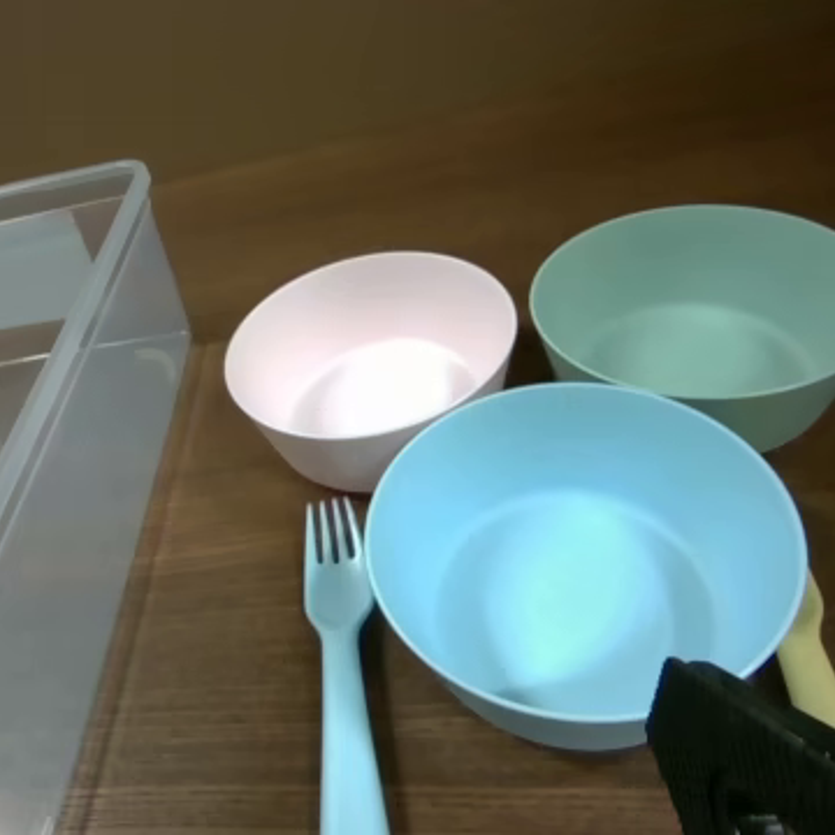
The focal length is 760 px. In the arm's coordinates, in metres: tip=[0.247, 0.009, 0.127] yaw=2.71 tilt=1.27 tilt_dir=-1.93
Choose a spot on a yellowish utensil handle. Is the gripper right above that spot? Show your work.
Yellowish utensil handle: at (815, 662)
Going straight down, the gripper lands: below the image
Offset right in the image: about 0.117 m
Offset up in the image: about 0.066 m
Image right, in the arm's axes = (cos(yaw), sin(yaw)) = (cos(2.71), sin(2.71)) = (-0.908, 0.418)
Image up, in the arm's axes = (-sin(yaw), cos(yaw)) = (-0.418, -0.908)
Move = offset right * image right + offset up * image up = 0.117 * (-0.908, 0.418) + 0.066 * (-0.418, -0.908) = (-0.134, -0.011) m
Goal = tip + move = (0.247, 0.009) + (-0.134, -0.011) = (0.113, -0.002) m
Distance to move = sqrt((-0.134)^2 + (-0.011)^2) = 0.134 m
Lined up (within 0.02 m)? 0.134 >= 0.02, so no
